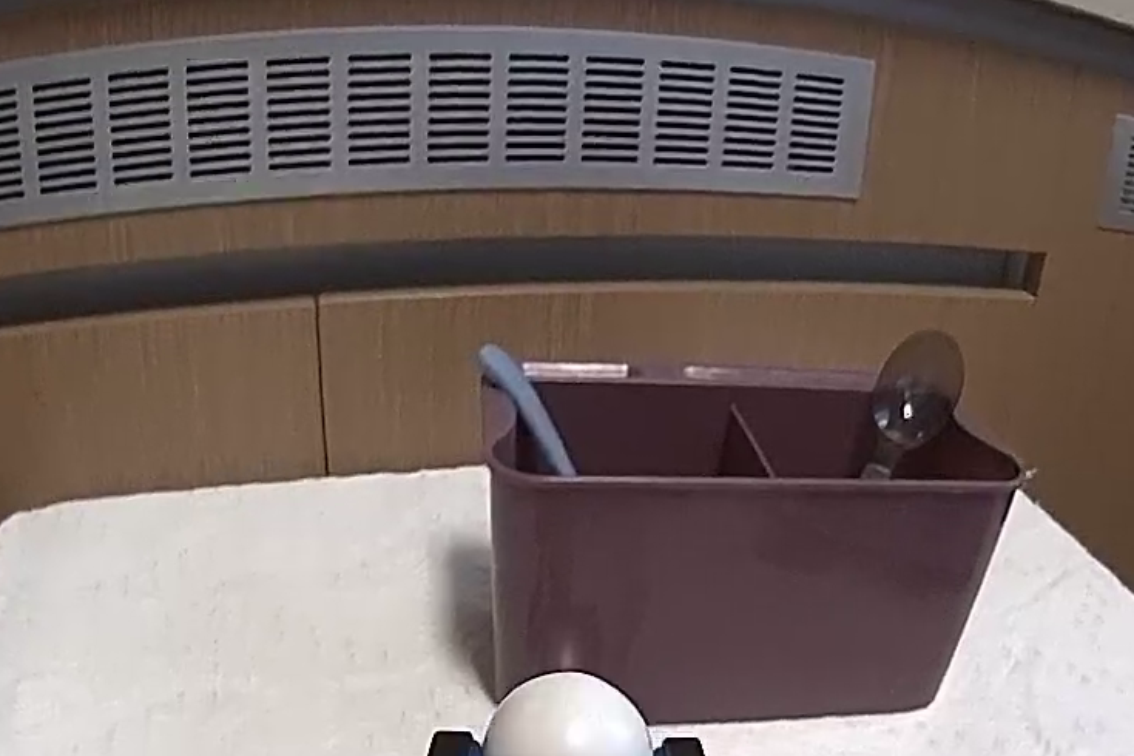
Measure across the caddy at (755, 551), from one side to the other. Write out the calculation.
True size ≈ 13.4 cm
Edge pixels: (745, 366), (766, 720)
Apparent size = √((766 - 745)² + (720 - 366)²) = 355 px
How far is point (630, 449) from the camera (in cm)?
35.9
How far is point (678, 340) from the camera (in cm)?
50.4
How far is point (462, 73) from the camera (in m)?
0.40
